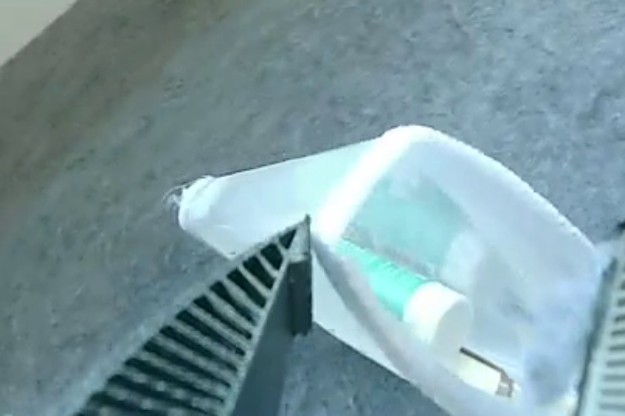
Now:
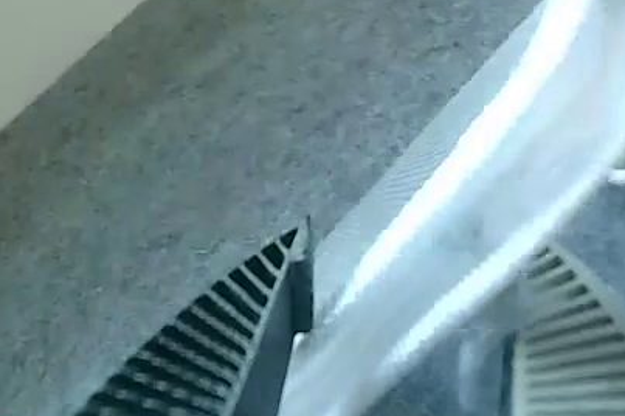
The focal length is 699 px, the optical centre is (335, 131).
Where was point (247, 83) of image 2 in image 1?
[157, 164]
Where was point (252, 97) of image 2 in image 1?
[163, 181]
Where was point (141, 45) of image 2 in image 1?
[35, 99]
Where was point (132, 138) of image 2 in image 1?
[34, 214]
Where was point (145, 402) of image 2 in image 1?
on the gripper
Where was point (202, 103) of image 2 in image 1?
[110, 181]
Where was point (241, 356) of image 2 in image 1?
on the gripper
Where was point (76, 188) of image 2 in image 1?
out of view
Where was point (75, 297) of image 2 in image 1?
out of view
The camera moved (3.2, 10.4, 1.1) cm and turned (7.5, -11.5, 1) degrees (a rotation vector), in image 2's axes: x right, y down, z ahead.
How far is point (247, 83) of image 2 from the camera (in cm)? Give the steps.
Match in image 1: (157, 164)
Lens distortion: small
Without the rotation = (157, 164) rotated by (-7.5, 11.5, -1) degrees = (301, 257)
Disparity in y = 257 - 83 = 174 px
Pixels from centre = 257 - 131 = 126 px
Depth = (focal length * move down - pixels from centre * move ahead) / disparity = (699 * 10.4 - 126 * 1.1) / 174 = (7269.6 - 138.6) / 174 = 7131 / 174 = 41.0 cm
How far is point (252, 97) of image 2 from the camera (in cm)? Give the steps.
Match in image 1: (163, 181)
Lens distortion: small
Without the rotation = (163, 181) rotated by (-7.5, 11.5, -1) degrees = (307, 274)
Disparity in y = 274 - 97 = 177 px
Pixels from centre = 274 - 131 = 143 px
Depth = (focal length * move down - pixels from centre * move ahead) / disparity = (699 * 10.4 - 143 * 1.1) / 177 = (7269.6 - 157.3) / 177 = 7112.3 / 177 = 40.2 cm
